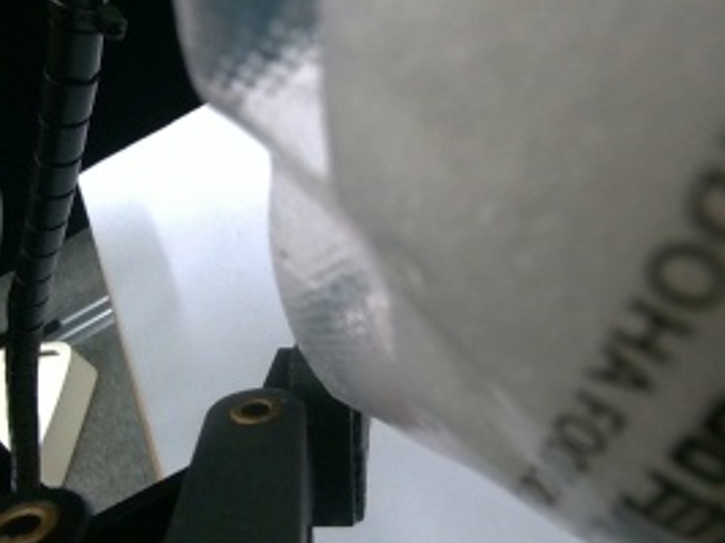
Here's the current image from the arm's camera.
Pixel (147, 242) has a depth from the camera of 33 cm.
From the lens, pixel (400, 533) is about 20 cm away.
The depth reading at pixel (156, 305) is 30 cm.
